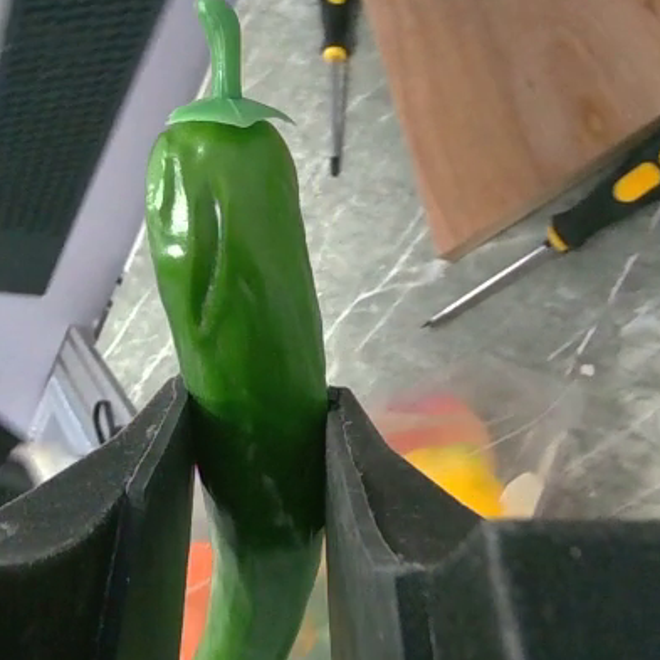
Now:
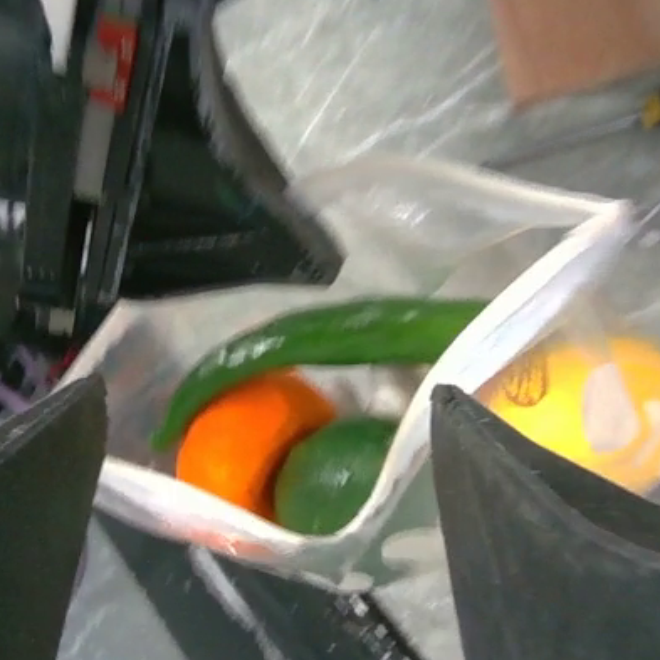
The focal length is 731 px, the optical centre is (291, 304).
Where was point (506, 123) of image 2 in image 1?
[445, 276]
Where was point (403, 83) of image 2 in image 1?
[362, 255]
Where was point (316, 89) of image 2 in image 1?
hidden
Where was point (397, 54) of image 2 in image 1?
[354, 230]
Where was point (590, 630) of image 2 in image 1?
on the gripper
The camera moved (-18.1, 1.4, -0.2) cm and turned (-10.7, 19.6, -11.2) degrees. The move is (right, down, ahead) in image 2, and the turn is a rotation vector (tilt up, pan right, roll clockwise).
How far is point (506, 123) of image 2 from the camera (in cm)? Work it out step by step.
In image 1: (445, 276)
Lens distortion: small
Corrected for the turn = (445, 276) rotated by (10.7, -19.6, 11.2) degrees = (210, 144)
Parallax in x = 210 − 506 = -296 px
Pixels from centre = 210 − 291 = -81 px
Depth = (focal length × move right − pixels from centre × move ahead) / parallax = (731 × (-18.1) − (-81) × (-0.2)) / (-296) = (-13231.1 − 16.2) / (-296) = -13247.3 / (-296) = 44.8 cm
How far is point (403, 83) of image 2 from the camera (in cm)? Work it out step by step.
In image 1: (362, 255)
Lens distortion: small
Corrected for the turn = (362, 255) rotated by (10.7, -19.6, 11.2) degrees = (130, 101)
Parallax in x = 130 − 403 = -273 px
Pixels from centre = 130 − 291 = -161 px
Depth = (focal length × move right − pixels from centre × move ahead) / parallax = (731 × (-18.1) − (-161) × (-0.2)) / (-273) = (-13231.1 − 32.2) / (-273) = -13263.3 / (-273) = 48.6 cm
